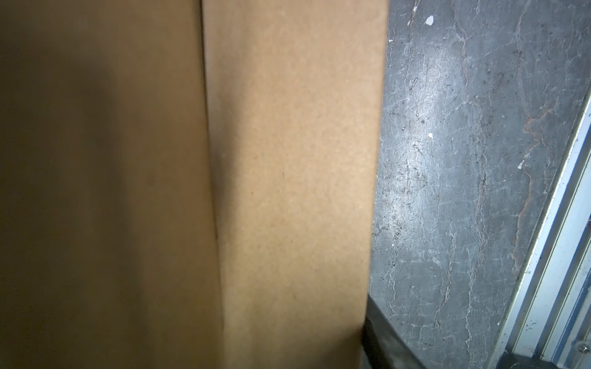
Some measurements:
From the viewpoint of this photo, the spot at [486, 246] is 22.0 cm away.
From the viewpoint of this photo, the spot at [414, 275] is 23.2 cm away.
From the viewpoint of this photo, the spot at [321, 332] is 6.5 cm away.
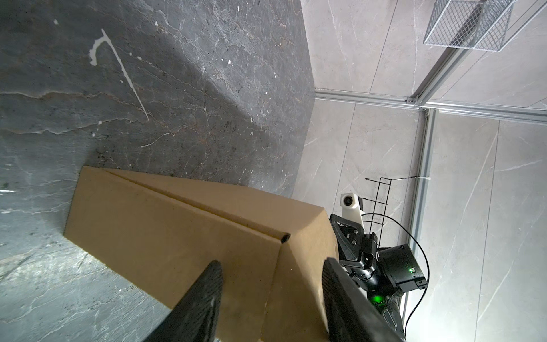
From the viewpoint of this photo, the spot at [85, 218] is 13.5 cm away.
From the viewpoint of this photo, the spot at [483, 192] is 68.6 cm away.
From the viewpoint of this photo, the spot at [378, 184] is 79.8 cm away.
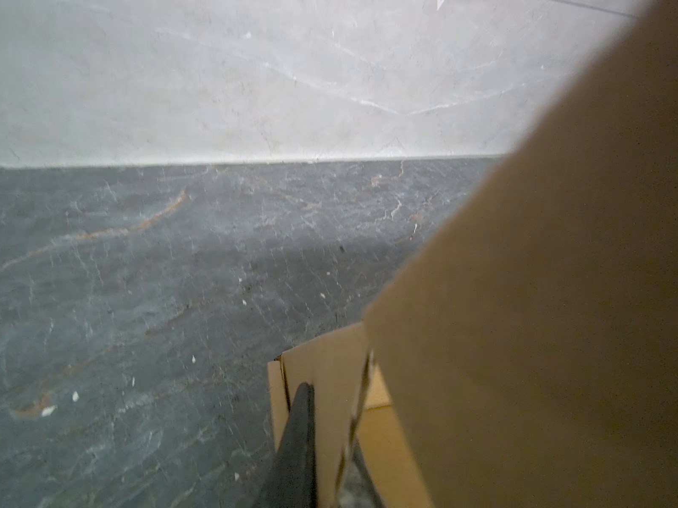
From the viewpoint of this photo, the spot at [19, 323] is 20.1 cm away.
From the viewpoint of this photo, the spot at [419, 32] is 39.3 cm away.
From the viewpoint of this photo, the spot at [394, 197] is 40.7 cm away.
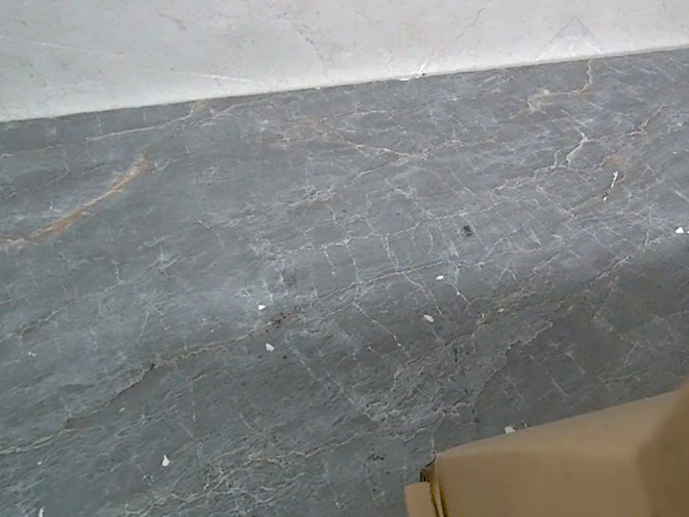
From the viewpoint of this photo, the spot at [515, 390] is 25.3 cm away.
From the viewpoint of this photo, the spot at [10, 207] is 37.5 cm away.
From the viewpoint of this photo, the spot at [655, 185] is 34.3 cm away.
